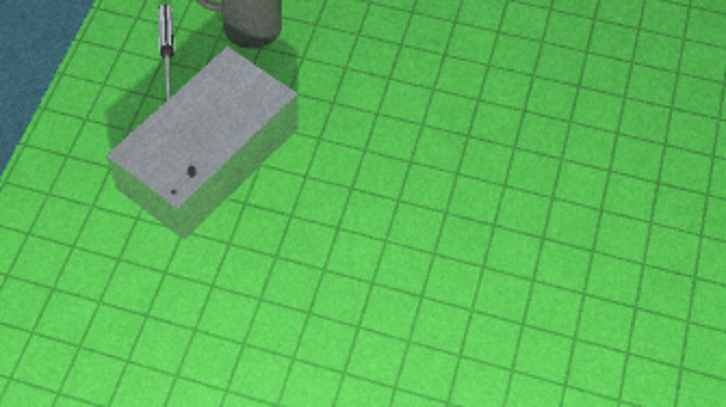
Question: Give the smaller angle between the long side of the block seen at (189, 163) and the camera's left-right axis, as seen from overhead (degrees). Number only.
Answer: 52

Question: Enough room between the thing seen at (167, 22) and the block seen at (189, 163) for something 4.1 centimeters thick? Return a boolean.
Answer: False

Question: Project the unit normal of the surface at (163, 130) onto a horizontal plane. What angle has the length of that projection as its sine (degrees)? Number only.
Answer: 0

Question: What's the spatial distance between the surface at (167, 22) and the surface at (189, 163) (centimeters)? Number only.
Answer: 23.8

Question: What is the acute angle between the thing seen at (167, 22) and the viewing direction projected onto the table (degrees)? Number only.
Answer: 12

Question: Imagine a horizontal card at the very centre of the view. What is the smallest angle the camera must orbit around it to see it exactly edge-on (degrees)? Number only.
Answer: 58

